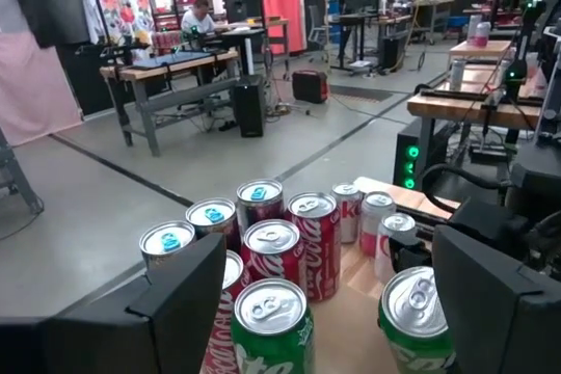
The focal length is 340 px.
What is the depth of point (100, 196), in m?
2.774
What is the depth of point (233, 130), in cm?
399.6
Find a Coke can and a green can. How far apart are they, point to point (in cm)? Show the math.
Coke can: at (378, 206), depth ≈ 63.2 cm
Green can: at (272, 321), depth ≈ 24.2 cm
Gap across the image ≈ 19.8 cm
Depth gap = 63.2 - 24.2 = 39.0 cm
Distance = √(gap across the image² + depth gap²) = √(19.8² + 39.0²) = 43.7 cm
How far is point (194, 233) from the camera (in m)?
0.327
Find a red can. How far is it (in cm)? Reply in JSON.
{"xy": [221, 342], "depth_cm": 29.1}
